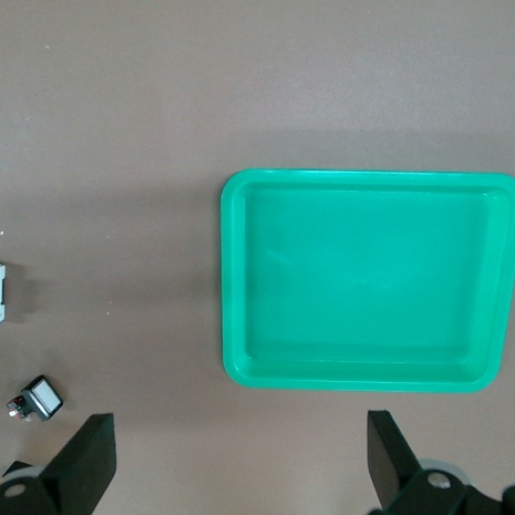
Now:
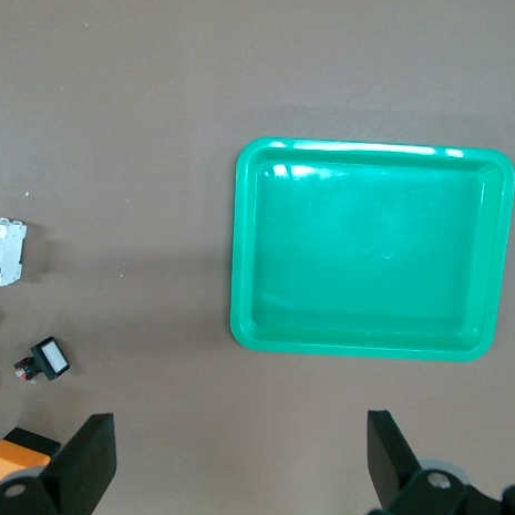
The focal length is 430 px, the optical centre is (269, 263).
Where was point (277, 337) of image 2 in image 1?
[272, 372]
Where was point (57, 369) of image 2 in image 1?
[50, 408]
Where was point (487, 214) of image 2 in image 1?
[495, 240]
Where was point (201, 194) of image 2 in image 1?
[185, 228]
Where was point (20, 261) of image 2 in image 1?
[2, 302]
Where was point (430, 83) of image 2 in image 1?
[432, 99]
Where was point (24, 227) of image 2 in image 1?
[3, 268]
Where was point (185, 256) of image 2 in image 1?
[173, 292]
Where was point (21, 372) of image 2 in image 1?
[14, 412]
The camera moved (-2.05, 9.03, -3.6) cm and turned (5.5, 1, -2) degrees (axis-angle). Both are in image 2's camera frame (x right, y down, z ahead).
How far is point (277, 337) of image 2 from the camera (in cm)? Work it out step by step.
Match in image 1: (272, 372)
Lens distortion: small
With the camera's turn undone = (272, 372) rotated by (-5.5, -1, 2) degrees = (260, 417)
Parallax in y = 417 − 337 = 80 px
Pixels from centre = 417 − 263 = 154 px
Depth = (focal length × move down − pixels from centre × move ahead) ÷ parallax = (430 × 9.03 − 154 × (-3.6)) ÷ 80 = (3882.9 − (-554.4)) ÷ 80 = 4437.3 ÷ 80 = 55.5 cm
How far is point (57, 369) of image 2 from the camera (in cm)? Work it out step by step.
Match in image 1: (50, 408)
Lens distortion: small
With the camera's turn undone = (50, 408) rotated by (-5.5, -1, 2) degrees = (26, 449)
Parallax in y = 449 − 369 = 80 px
Pixels from centre = 449 − 263 = 186 px
Depth = (focal length × move down − pixels from centre × move ahead) ÷ parallax = (430 × 9.03 − 186 × (-3.6)) ÷ 80 = (3882.9 − (-669.6)) ÷ 80 = 4552.5 ÷ 80 = 56.9 cm
